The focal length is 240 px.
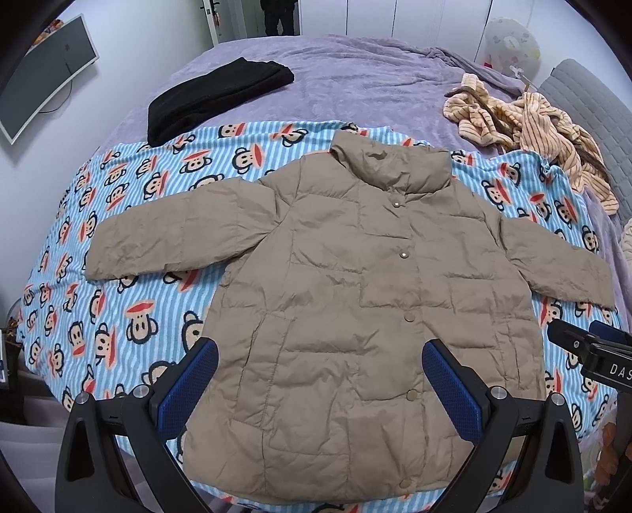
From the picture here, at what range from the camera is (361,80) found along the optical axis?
1.995 ft

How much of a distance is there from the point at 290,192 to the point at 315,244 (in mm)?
103

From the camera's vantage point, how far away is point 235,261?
347mm

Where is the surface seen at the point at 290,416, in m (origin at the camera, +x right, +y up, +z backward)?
(-0.032, -0.173, -0.249)

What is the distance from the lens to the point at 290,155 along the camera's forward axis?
0.454m

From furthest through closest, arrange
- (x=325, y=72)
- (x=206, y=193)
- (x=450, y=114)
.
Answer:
(x=325, y=72), (x=450, y=114), (x=206, y=193)

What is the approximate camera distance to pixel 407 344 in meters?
0.278

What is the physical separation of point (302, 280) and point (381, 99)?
61.6 centimetres

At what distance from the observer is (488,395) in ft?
0.204

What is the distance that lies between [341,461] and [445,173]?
495mm

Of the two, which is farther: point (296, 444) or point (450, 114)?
point (450, 114)

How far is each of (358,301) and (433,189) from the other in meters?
0.267

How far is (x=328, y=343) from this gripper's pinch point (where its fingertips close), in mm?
158

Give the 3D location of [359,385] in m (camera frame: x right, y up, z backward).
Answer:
(0.048, -0.135, -0.259)

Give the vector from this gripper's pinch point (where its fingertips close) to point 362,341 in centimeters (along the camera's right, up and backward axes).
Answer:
(5.2, -5.1, -14.5)

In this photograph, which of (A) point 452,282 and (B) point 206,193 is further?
(B) point 206,193

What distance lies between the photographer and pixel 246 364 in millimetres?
275

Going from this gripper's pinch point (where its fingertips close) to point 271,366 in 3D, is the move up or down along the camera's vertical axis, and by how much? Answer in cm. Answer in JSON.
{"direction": "down", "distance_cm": 8.3}

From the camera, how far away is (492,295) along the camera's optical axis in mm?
317

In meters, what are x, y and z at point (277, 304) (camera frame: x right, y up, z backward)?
(-0.053, -0.046, -0.311)

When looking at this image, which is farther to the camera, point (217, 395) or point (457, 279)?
point (457, 279)

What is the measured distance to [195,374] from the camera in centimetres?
8.6

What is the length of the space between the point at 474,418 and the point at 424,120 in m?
0.729

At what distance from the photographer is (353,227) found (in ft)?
1.223

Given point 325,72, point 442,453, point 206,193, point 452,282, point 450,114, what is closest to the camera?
point 442,453

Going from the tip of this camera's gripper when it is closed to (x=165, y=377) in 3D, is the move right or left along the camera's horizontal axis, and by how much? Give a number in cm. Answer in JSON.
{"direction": "left", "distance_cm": 5.9}

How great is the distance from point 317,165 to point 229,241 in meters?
0.201
